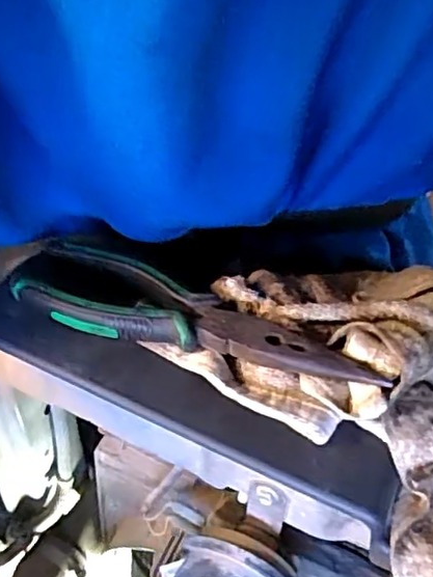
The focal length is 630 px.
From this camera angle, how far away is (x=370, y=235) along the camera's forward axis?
457mm

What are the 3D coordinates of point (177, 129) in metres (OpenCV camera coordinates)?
(-0.015, -0.061, 0.244)

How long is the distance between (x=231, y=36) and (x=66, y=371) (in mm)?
183

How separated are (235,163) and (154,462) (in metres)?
0.254

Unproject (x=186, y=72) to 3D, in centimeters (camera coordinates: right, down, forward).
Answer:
(-1.1, -7.4, 22.0)

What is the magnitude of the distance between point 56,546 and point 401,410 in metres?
0.416

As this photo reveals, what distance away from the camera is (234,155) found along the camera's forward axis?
0.274 meters

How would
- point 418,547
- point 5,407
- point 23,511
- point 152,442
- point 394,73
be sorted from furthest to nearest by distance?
point 23,511 > point 5,407 > point 152,442 > point 418,547 > point 394,73

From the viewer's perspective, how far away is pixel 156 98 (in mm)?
225

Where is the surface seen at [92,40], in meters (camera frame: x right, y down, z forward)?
(-0.043, -0.085, 0.220)

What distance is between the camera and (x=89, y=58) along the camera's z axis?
230 mm

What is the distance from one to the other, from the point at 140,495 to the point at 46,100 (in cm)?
31.6

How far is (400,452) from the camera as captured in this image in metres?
0.289

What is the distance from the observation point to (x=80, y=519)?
602 mm

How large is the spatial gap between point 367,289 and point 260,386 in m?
0.113

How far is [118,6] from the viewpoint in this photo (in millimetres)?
200

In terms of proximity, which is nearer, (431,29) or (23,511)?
(431,29)

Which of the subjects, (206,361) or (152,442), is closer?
(206,361)

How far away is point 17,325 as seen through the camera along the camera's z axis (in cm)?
33.3

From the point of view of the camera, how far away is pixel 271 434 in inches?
11.80

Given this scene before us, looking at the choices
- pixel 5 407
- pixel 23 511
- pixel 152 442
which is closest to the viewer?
pixel 152 442

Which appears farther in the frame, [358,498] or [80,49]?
[358,498]

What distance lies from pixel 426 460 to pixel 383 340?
5.7 centimetres
